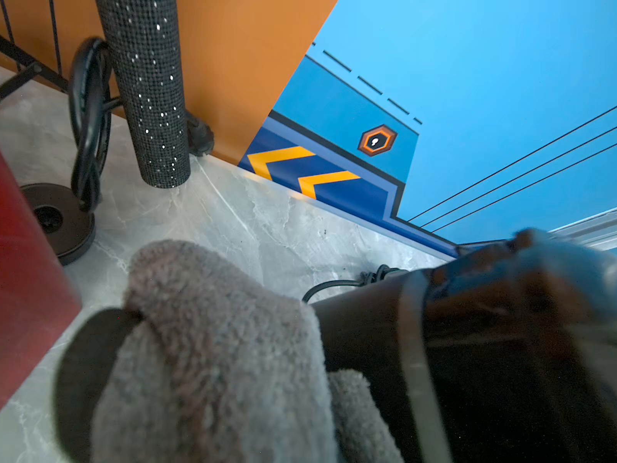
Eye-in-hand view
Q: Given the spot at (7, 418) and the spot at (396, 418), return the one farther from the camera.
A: the spot at (7, 418)
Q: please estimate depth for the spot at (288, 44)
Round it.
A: 23 centimetres
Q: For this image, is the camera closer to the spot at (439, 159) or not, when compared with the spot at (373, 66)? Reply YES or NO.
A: NO
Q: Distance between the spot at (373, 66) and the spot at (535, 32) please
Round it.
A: 14 centimetres
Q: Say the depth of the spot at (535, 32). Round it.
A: 25 centimetres
